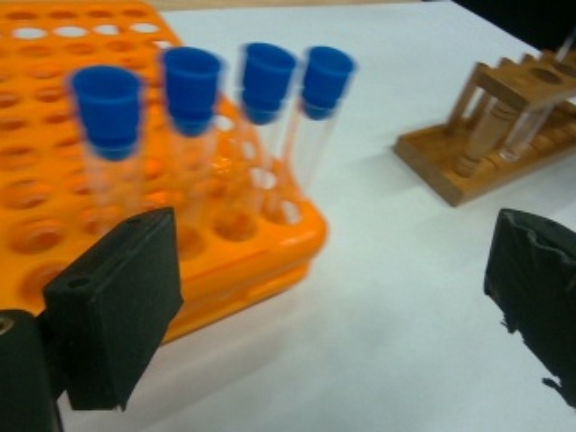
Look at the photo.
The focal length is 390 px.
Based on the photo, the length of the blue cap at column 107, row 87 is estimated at 2 centimetres.
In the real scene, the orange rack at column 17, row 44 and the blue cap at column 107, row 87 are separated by 18 centimetres, point to point.
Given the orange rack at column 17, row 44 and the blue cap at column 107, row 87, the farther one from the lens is the orange rack.
